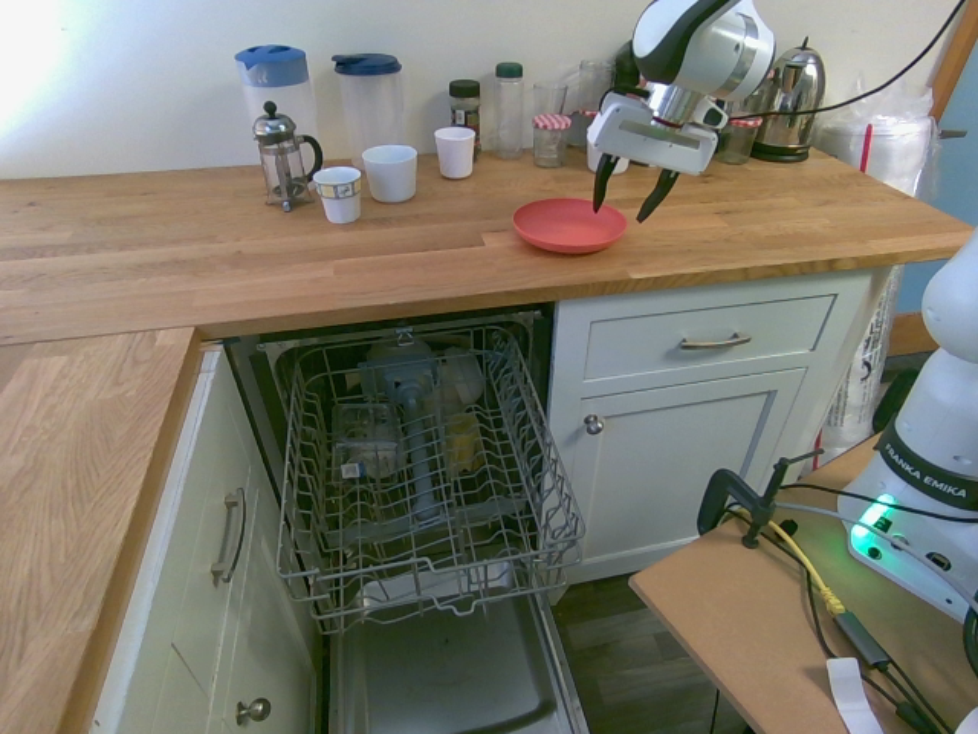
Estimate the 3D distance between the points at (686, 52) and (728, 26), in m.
0.060
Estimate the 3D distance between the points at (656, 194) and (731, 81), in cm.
23.9
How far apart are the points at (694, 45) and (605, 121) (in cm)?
18.5
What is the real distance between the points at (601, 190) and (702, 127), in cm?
16.8
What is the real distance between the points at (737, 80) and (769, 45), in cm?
5.0
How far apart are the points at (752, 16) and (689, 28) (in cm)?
12.1
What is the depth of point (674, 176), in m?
0.946
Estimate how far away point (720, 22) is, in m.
0.699
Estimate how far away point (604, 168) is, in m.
0.926
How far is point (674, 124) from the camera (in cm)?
86.9
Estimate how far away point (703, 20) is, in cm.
66.0
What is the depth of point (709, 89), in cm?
75.1
